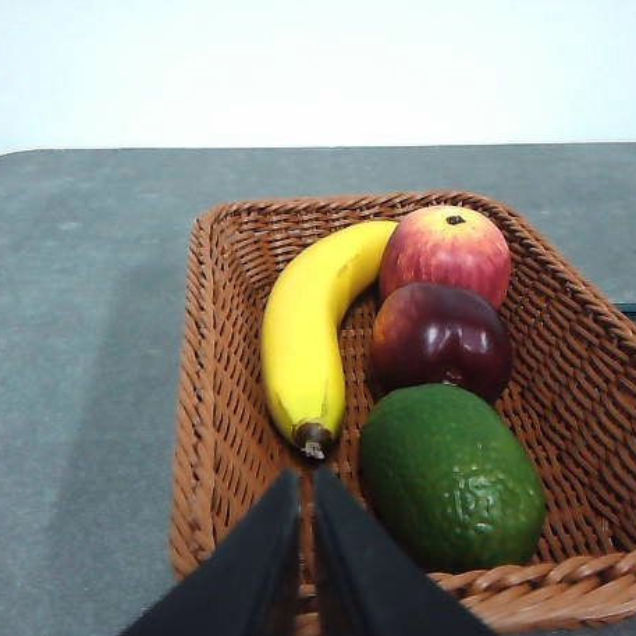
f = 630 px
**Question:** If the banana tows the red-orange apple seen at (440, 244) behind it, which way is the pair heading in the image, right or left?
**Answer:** left

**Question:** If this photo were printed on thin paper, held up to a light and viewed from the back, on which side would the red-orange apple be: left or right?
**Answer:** left

